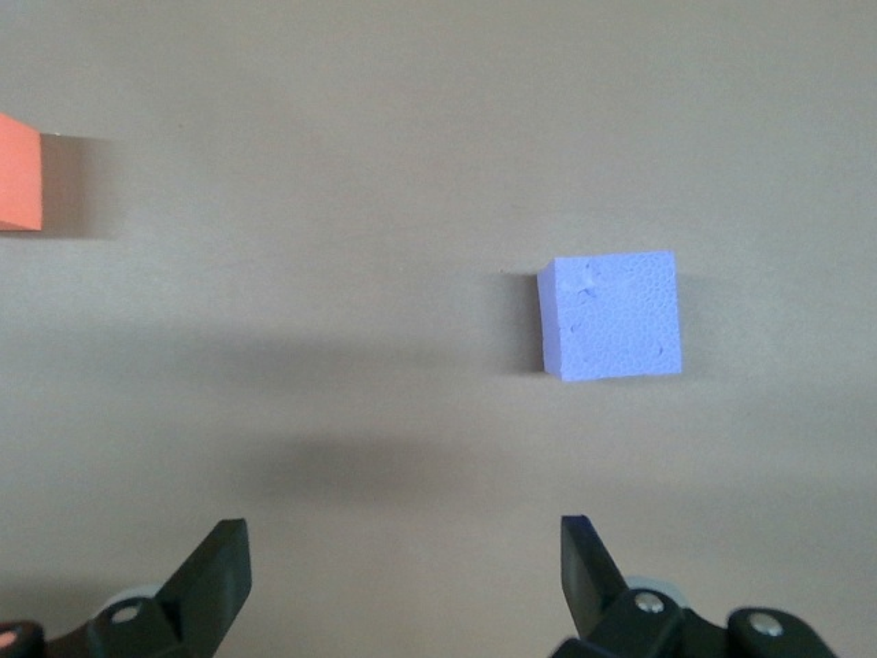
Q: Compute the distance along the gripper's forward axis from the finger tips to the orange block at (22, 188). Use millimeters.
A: Approx. 177 mm.
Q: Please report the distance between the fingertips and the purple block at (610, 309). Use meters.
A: The gap is 0.151 m.
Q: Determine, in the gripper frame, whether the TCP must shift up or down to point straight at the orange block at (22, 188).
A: It's up.
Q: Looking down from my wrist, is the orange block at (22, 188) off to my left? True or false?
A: True
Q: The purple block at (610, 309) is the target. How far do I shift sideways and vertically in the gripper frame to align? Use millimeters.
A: Shift 94 mm to the right and 59 mm up.
